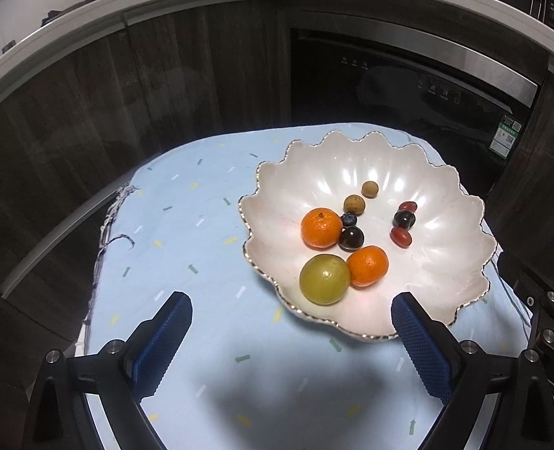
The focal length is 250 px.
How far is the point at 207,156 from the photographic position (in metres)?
0.43

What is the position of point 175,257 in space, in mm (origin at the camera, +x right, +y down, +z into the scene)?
(-128, 40, 298)

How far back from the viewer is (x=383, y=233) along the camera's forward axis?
0.970 ft

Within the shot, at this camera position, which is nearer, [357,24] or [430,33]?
[430,33]

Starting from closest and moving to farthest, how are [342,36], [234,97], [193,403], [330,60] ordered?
[193,403] → [342,36] → [330,60] → [234,97]

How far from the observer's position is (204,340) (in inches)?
9.14

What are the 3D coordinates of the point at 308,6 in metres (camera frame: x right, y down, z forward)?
(0.068, -0.531, 0.439)

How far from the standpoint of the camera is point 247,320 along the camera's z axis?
0.810 feet

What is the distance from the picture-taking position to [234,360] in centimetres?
21.9

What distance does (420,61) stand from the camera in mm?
362

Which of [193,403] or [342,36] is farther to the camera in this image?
[342,36]

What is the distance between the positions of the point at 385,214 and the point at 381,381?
210 mm

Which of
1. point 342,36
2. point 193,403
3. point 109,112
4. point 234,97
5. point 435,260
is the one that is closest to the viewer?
point 193,403

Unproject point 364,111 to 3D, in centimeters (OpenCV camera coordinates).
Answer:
(21.1, -27.8, 54.7)

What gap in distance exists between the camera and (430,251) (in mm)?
270

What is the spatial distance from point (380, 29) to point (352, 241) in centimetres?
45.1

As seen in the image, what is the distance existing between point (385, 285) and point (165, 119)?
1.792 feet

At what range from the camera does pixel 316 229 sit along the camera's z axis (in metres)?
0.27

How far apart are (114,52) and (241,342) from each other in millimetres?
530

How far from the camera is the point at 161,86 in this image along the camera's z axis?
0.45 meters

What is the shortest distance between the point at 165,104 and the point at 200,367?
51.8 cm

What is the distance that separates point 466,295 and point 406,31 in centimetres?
47.7

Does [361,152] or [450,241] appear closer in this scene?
[450,241]
